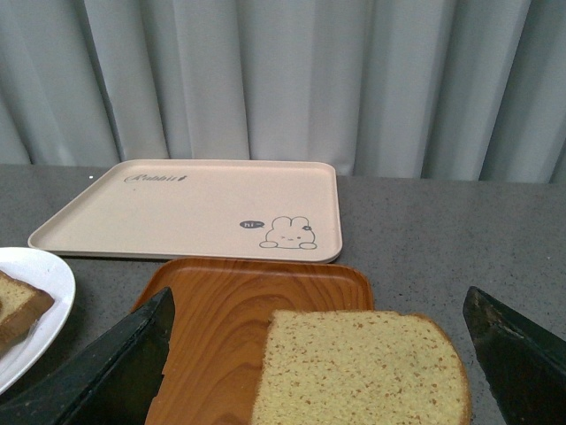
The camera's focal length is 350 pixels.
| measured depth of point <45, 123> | 625 millimeters |
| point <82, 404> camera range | 64 millimeters |
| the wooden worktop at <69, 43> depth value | wooden worktop not visible |
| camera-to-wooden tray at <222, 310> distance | 341 millimeters |
